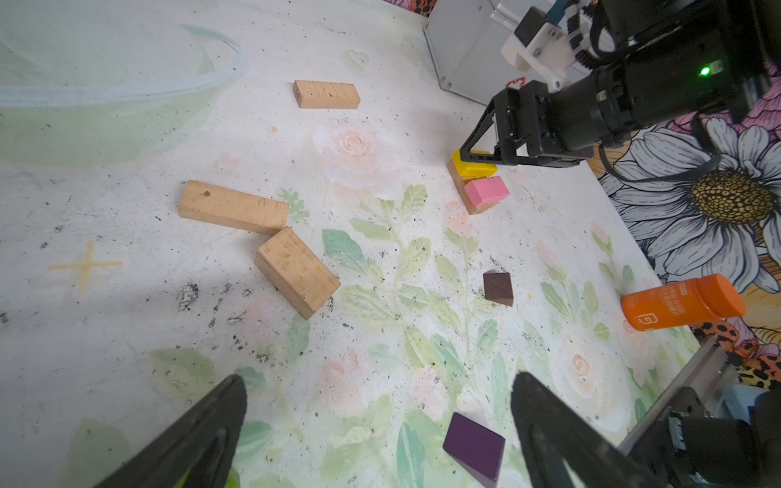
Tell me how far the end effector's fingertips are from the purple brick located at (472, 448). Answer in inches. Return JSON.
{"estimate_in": 7.0}

